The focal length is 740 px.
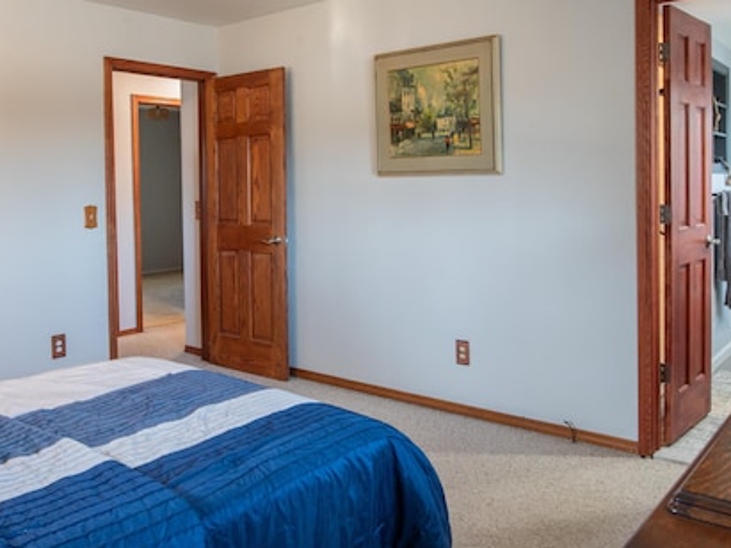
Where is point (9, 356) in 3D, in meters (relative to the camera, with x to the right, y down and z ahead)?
(-1.97, 0.46, 4.06)

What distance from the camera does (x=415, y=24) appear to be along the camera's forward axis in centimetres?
402

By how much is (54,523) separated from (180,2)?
3731 mm

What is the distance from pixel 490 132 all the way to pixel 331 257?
1343 mm

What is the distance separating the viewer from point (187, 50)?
4.91 metres

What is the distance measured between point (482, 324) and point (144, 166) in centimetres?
773

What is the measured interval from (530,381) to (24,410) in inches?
95.9

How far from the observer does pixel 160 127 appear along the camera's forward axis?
10614mm

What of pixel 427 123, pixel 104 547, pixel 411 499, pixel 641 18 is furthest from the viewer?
pixel 427 123

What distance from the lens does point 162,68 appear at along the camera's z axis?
4761 mm

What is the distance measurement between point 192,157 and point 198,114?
323 mm

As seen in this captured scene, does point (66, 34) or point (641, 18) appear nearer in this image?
point (641, 18)

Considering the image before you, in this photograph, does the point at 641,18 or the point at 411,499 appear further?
the point at 641,18

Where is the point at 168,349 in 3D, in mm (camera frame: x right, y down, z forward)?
(-1544, 591, 5741)

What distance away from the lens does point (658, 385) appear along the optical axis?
3345 millimetres

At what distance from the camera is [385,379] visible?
435cm

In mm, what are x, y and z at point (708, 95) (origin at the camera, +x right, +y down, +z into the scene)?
(1746, -909, 3792)

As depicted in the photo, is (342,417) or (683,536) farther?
(342,417)

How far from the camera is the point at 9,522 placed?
1354 millimetres

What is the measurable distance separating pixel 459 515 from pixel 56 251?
2.81m

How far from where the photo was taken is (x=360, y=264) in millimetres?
4430

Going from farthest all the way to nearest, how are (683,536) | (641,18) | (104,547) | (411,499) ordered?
(641,18), (411,499), (104,547), (683,536)

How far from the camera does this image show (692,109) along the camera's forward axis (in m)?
3.58
